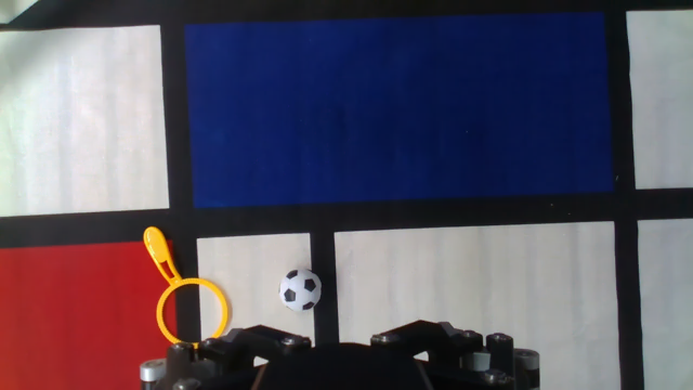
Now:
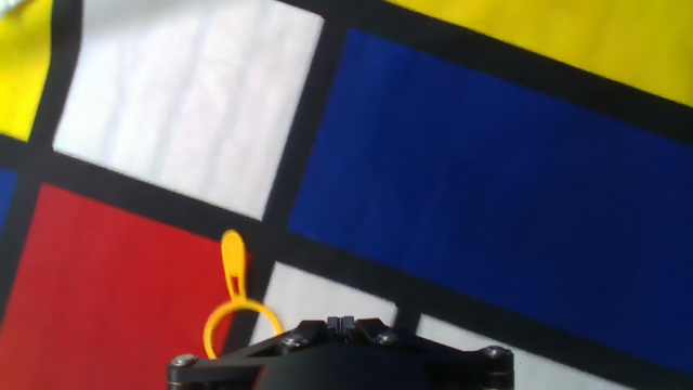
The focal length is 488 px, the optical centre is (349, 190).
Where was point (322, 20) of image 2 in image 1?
[159, 27]
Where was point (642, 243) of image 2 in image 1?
[483, 105]
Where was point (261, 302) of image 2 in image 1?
[196, 276]
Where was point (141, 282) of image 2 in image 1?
[89, 300]
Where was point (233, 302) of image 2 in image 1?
[171, 284]
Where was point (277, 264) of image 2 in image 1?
[199, 240]
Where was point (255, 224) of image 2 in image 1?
[166, 214]
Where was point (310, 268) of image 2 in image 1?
[227, 232]
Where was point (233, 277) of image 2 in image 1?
[162, 263]
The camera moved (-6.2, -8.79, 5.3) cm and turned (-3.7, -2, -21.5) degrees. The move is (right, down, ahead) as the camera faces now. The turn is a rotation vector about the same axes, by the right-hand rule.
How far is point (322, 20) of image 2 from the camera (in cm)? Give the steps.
In image 1: (159, 27)
Lens distortion: small
Without the rotation = (159, 27) rotated by (3.7, 2, 21.5) degrees = (253, -63)
Disparity in y = -63 - 20 = -83 px
Pixels from centre = -63 - 190 = -253 px
Depth = (focal length * move down - pixels from centre * move ahead) / disparity = (488 * (-8.79) - (-253) * 5.3) / (-83) = (-4289.52 - (-1340.9)) / (-83) = -2948.62 / (-83) = 35.5 cm
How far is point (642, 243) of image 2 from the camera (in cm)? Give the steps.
In image 1: (483, 105)
Lens distortion: small
Without the rotation = (483, 105) rotated by (3.7, 2, 21.5) degrees = (531, 131)
Disparity in y = 131 - 243 = -112 px
Pixels from centre = 131 - 190 = -59 px
Depth = (focal length * move down - pixels from centre * move ahead) / disparity = (488 * (-8.79) - (-59) * 5.3) / (-112) = (-4289.52 - (-312.7)) / (-112) = -3976.82 / (-112) = 35.5 cm
